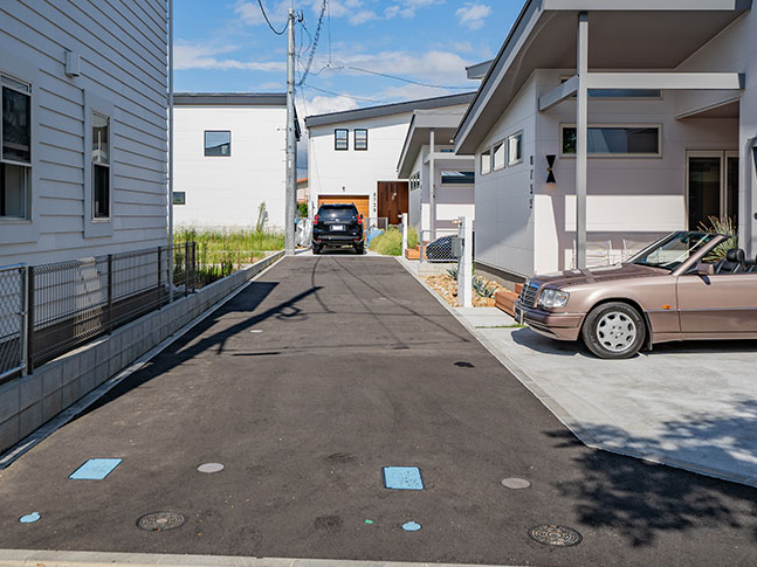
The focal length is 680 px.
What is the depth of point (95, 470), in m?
4.664
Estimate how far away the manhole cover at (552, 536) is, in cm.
373.0
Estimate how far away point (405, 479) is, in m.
4.512
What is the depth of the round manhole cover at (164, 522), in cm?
390.6
